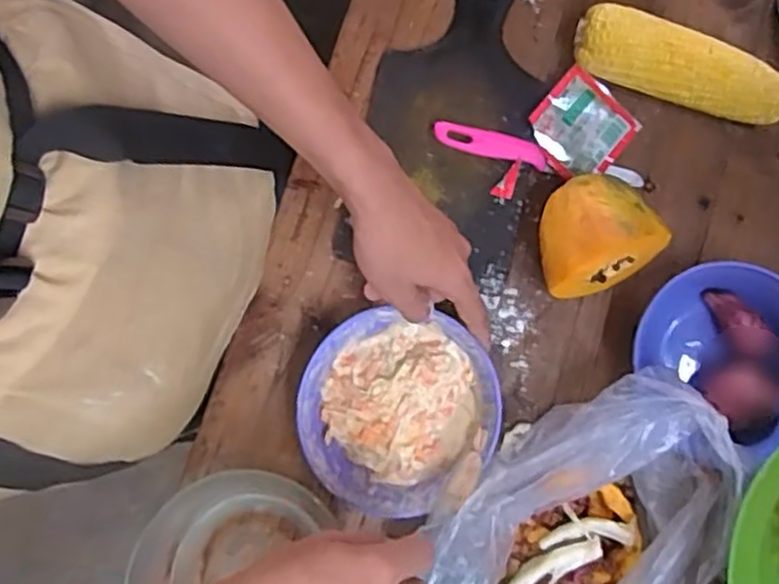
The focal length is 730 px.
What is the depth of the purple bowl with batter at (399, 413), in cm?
55.3
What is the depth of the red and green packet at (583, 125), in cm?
59.2
